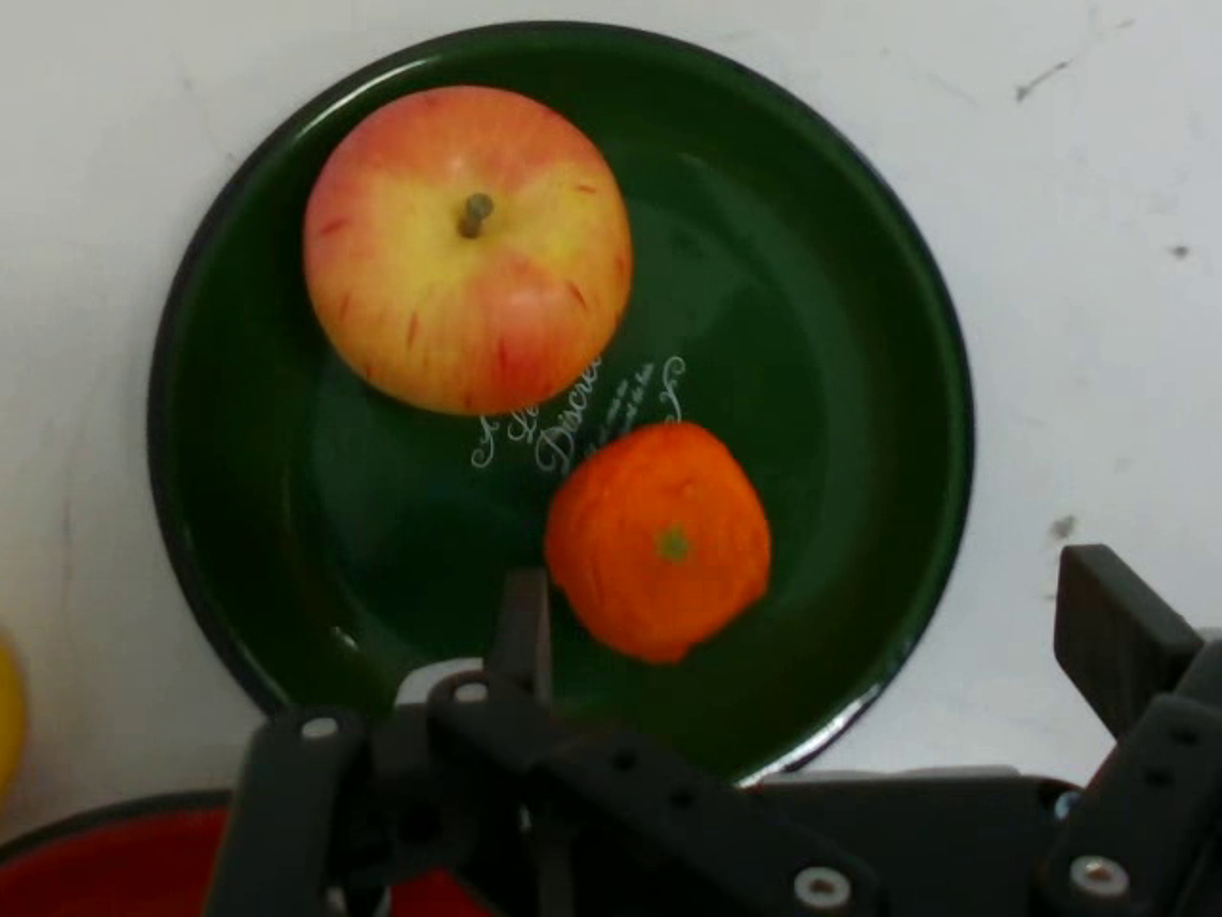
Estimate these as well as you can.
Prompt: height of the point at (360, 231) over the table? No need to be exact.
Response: 3 inches.

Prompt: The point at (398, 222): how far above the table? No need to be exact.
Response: 3 inches.

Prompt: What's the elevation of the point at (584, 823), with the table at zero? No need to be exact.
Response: 9 inches.

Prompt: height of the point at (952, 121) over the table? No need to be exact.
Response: 0 inches.

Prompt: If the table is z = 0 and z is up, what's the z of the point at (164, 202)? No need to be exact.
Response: 0 inches.

